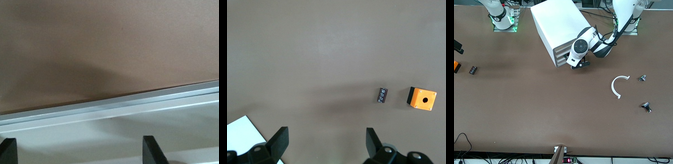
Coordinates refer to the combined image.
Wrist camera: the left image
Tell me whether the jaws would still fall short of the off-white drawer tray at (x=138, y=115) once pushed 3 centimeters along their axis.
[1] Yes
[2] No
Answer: 1
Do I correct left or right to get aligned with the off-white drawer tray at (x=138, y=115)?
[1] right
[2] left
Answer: 1
